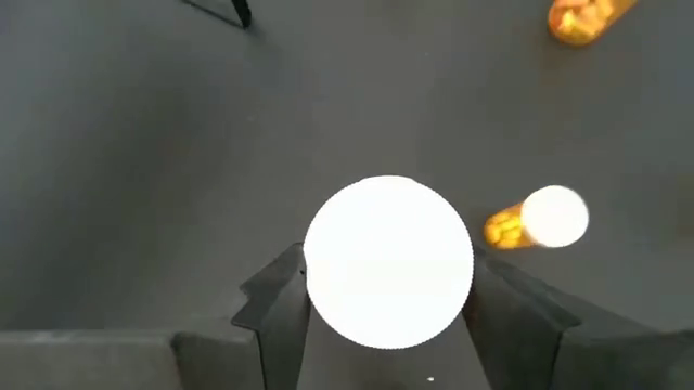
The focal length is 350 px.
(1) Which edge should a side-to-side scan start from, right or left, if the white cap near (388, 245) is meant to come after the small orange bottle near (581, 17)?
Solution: right
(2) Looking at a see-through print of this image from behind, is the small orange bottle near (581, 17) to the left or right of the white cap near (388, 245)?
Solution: left
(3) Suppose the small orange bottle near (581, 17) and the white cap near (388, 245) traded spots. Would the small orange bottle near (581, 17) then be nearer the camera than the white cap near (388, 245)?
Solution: yes
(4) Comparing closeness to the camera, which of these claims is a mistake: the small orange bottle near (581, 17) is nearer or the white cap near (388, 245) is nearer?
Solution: the small orange bottle is nearer
